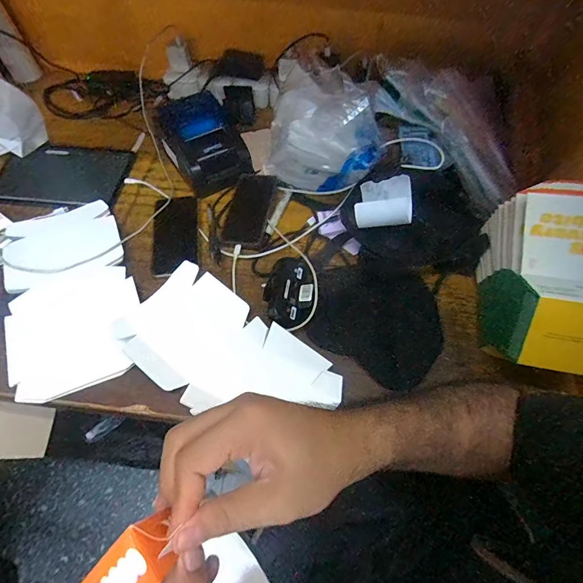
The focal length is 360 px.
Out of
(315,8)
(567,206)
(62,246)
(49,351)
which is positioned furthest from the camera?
(315,8)

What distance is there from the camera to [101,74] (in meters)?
0.835

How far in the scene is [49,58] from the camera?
2.878 feet

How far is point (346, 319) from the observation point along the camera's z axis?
0.567m

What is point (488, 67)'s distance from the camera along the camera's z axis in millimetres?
523

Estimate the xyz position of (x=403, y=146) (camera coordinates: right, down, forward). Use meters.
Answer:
(0.196, -0.254, 0.633)

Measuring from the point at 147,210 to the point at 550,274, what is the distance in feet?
2.094

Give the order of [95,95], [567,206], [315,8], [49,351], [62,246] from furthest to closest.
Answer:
[95,95] → [315,8] → [62,246] → [49,351] → [567,206]

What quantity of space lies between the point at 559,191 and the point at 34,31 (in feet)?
3.657

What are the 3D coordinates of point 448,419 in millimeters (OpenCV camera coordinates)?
(141, 115, 324)

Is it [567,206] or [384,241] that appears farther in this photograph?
[384,241]

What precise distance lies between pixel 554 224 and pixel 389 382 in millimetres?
294

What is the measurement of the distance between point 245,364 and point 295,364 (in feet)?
0.245

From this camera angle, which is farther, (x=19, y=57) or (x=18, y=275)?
(x=19, y=57)

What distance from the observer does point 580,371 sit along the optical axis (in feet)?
1.377

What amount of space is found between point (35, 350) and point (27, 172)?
40.2 cm

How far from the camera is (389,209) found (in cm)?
55.9

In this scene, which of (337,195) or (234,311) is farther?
(337,195)

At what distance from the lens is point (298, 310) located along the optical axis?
54.4cm

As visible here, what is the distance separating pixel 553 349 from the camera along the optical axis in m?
0.423

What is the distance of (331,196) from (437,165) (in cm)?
18.6

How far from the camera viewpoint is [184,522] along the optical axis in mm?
221

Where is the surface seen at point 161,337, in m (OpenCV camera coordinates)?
(-0.191, 0.068, 0.529)
